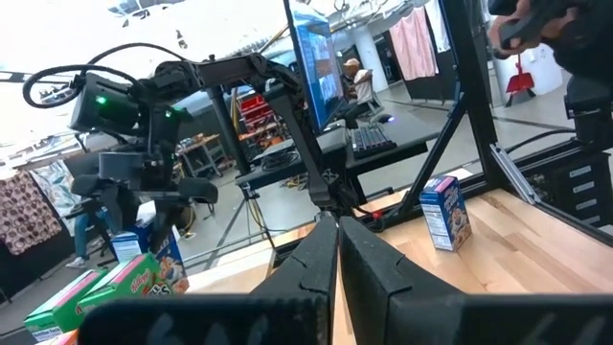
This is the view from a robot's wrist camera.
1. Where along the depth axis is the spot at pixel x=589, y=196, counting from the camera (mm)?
695 mm.
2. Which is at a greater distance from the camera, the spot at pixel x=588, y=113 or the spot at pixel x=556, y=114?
The spot at pixel x=556, y=114 is deeper.
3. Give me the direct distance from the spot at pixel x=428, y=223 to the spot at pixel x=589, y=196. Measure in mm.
Approximately 429 mm.
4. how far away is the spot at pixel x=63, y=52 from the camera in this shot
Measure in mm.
It's 3718 mm away.
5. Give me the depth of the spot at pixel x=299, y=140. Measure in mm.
About 674 mm.
